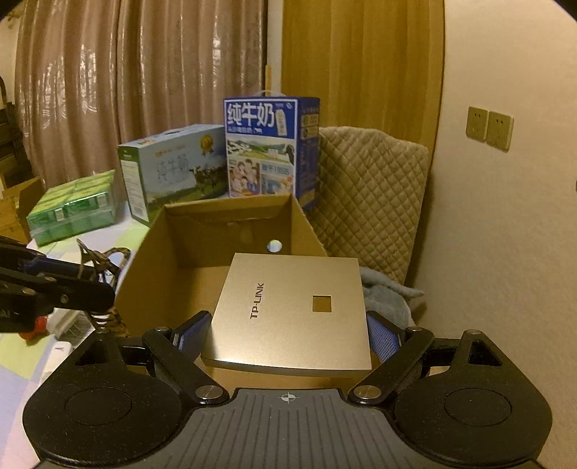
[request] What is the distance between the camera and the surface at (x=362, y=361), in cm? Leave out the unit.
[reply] 11.4
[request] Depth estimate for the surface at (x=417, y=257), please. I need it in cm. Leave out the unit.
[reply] 90.9
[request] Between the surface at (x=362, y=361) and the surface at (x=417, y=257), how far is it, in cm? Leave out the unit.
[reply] 91.0
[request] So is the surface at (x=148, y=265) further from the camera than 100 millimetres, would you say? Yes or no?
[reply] Yes.
